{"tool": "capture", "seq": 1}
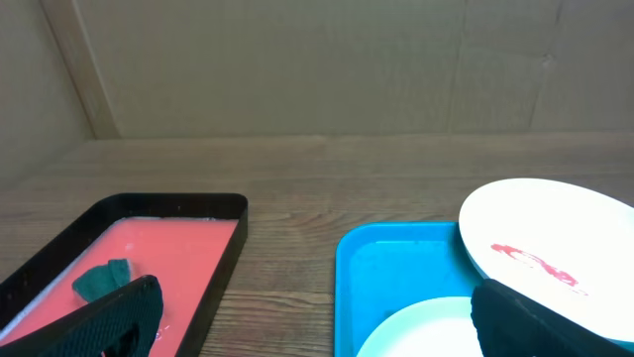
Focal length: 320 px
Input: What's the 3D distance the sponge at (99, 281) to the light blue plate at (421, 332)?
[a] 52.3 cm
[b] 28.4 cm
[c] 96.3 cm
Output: [b] 28.4 cm
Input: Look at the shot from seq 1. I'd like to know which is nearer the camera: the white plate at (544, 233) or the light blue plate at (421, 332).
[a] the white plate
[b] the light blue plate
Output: [b] the light blue plate
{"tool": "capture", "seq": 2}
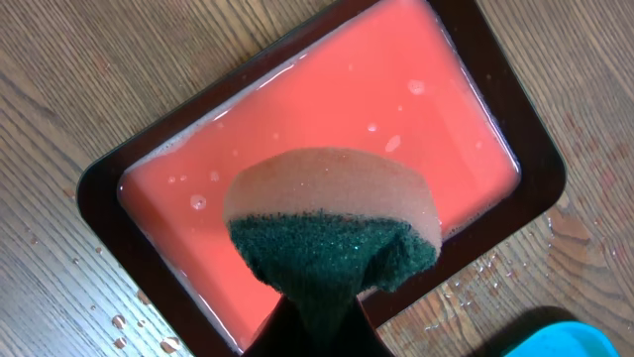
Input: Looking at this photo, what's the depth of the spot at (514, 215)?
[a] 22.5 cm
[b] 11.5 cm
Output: [a] 22.5 cm
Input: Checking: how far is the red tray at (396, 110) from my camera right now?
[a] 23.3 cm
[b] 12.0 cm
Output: [a] 23.3 cm
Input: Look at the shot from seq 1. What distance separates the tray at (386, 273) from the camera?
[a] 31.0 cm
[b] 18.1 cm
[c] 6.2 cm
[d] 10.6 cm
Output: [a] 31.0 cm
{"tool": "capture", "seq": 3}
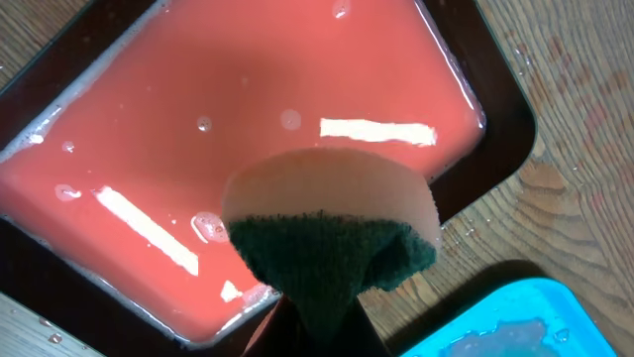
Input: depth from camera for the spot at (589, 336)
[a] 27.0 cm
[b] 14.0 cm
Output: [a] 27.0 cm
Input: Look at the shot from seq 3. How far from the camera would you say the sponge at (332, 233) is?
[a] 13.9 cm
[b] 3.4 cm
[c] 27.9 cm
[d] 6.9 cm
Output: [d] 6.9 cm
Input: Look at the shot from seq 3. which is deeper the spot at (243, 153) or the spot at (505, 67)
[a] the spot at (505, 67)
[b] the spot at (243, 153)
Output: [b] the spot at (243, 153)
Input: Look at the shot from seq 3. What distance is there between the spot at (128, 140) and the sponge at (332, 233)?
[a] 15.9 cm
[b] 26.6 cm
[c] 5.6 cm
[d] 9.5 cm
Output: [a] 15.9 cm
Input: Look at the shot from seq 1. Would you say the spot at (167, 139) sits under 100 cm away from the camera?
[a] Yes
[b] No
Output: [a] Yes
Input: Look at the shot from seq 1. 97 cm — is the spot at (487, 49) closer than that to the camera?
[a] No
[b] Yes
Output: [b] Yes
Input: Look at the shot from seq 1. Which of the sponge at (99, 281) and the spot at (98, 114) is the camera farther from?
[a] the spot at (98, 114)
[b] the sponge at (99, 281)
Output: [a] the spot at (98, 114)
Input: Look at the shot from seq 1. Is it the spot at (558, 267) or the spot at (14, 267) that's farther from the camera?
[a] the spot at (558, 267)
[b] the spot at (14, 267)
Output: [b] the spot at (14, 267)
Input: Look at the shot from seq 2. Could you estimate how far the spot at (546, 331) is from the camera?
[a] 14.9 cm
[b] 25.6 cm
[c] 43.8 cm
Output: [b] 25.6 cm
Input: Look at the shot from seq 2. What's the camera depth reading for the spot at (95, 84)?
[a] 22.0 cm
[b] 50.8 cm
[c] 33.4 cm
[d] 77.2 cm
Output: [a] 22.0 cm
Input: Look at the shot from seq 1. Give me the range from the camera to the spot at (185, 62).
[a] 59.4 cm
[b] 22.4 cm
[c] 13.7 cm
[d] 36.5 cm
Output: [a] 59.4 cm
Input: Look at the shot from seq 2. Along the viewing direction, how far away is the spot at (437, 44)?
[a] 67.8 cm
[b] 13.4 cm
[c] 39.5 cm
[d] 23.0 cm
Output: [d] 23.0 cm
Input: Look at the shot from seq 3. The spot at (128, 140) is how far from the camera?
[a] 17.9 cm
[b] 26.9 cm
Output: [a] 17.9 cm
